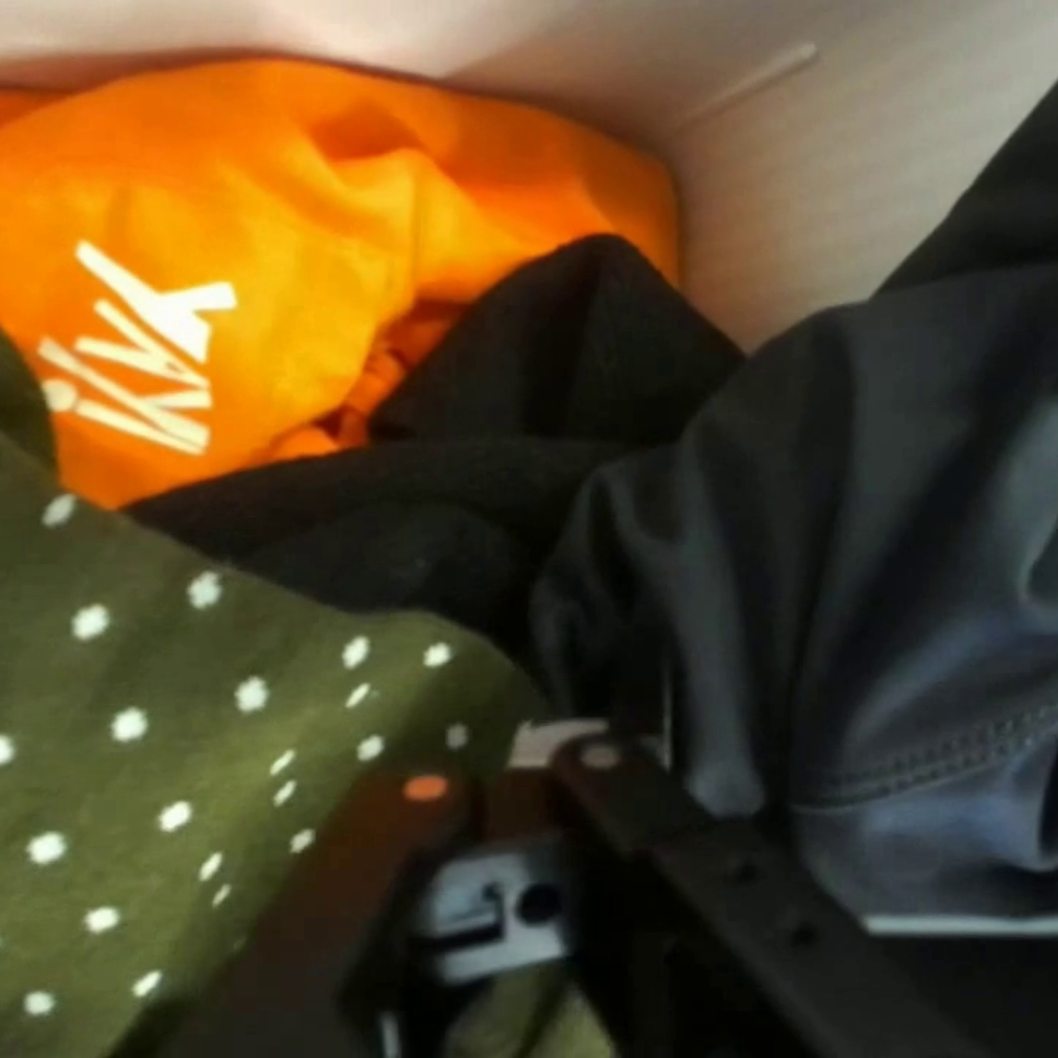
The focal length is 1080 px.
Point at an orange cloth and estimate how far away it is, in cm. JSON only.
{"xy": [227, 229], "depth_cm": 16.2}
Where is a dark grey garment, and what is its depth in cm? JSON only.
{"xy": [873, 556], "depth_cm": 13.7}
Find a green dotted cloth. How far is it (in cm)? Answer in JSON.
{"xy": [63, 722], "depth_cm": 13.1}
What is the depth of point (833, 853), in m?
0.139
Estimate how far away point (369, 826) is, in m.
0.107
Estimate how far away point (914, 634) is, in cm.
13.1
